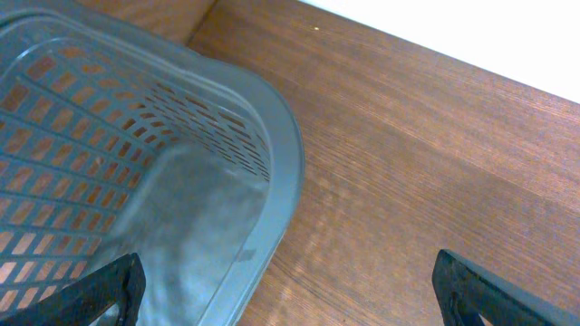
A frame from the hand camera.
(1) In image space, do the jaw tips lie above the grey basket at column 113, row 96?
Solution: No
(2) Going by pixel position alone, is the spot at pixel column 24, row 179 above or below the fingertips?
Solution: Above
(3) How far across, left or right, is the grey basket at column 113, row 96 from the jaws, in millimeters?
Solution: 202 left
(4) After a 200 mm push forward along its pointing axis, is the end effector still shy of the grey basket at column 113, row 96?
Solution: Yes
